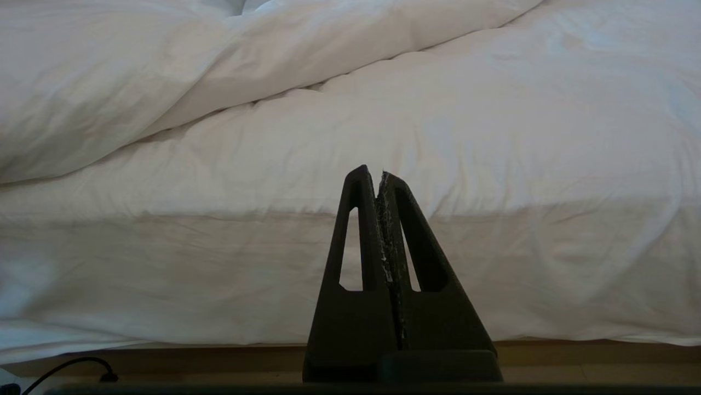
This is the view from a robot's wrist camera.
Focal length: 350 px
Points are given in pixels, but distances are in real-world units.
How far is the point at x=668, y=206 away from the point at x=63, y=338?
73.1 cm.
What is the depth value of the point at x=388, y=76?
47.8 cm.
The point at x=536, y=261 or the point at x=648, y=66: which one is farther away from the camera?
The point at x=648, y=66.
